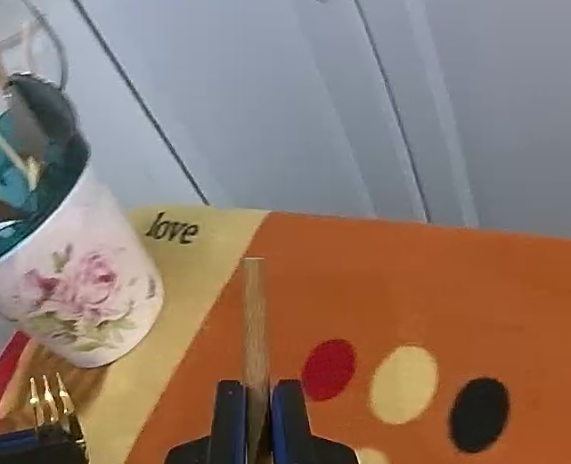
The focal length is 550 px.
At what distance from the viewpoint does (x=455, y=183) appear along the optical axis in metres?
0.708

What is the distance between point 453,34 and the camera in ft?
1.771

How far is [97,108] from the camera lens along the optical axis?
83.5 centimetres

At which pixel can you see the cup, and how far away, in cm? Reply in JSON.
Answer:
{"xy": [70, 286], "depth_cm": 28.5}

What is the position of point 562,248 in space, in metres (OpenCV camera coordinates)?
(0.146, 0.007, 0.262)

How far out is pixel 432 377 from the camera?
24.4 cm

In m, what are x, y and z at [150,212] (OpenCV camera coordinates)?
(-0.109, -0.016, 0.437)

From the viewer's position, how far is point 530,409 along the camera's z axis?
0.213 metres

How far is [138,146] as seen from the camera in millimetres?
912

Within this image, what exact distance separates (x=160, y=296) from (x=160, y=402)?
8.2 centimetres

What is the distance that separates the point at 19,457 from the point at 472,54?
55.7cm

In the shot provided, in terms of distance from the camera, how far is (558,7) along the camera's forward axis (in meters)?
0.454

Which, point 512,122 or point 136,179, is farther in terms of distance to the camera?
point 136,179

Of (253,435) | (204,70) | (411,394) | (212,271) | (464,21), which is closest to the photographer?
(253,435)

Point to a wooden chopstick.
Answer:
[253,320]

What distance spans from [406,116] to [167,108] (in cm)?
41.5

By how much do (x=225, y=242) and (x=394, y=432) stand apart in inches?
7.34

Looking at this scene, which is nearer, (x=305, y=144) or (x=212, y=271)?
(x=212, y=271)

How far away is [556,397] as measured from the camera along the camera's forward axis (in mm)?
211
